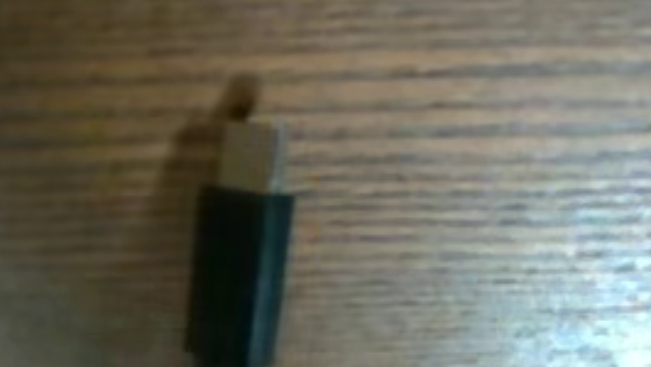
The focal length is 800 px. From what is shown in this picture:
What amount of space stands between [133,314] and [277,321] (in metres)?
0.018

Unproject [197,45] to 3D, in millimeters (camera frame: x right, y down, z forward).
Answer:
(-14, -15, 85)

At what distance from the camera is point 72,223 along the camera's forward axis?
0.090 meters

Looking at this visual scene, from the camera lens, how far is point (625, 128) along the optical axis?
9.2cm

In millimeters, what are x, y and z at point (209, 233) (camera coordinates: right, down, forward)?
(-13, 6, 88)

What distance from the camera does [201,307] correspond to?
0.090 meters

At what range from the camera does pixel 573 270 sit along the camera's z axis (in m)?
0.097

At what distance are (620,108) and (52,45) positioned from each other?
0.202ft

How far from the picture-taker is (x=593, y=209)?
3.73 inches

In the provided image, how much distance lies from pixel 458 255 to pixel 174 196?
0.111ft

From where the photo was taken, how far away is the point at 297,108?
88 mm

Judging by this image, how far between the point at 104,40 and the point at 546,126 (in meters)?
0.049

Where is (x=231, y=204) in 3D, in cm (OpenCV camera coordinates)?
(-1.0, 0.2, 8.7)

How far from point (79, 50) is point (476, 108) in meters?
0.043

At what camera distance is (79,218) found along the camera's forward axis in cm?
9.0

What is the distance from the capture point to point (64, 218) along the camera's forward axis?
0.089 m

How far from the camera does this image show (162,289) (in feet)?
0.306
